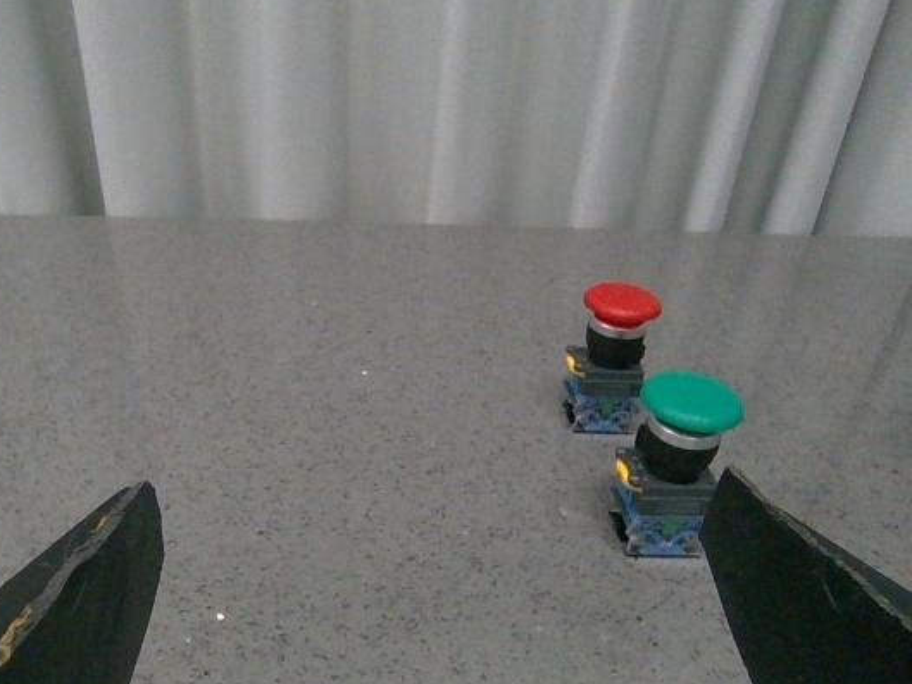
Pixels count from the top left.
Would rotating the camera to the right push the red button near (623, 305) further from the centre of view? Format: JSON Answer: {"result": "no"}
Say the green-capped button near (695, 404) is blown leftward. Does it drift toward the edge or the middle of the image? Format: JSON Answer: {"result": "the middle"}
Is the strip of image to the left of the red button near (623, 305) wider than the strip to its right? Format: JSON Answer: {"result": "yes"}
